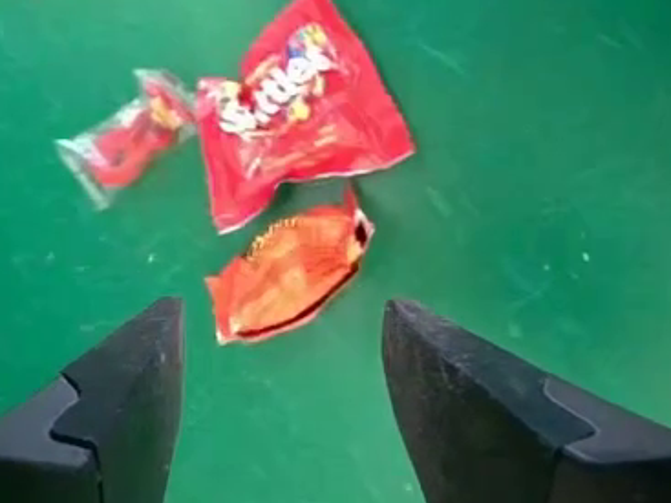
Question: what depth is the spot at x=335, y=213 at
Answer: Approx. 22.0 cm.

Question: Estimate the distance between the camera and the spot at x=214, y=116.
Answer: Approx. 22.9 cm.

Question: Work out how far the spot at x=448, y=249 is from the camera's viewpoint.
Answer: Approx. 22.6 cm.

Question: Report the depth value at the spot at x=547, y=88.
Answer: Approx. 21.6 cm.

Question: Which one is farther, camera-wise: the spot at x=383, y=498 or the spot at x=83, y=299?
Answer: The spot at x=83, y=299.

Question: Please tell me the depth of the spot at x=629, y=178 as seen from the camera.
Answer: Approx. 21.1 cm.

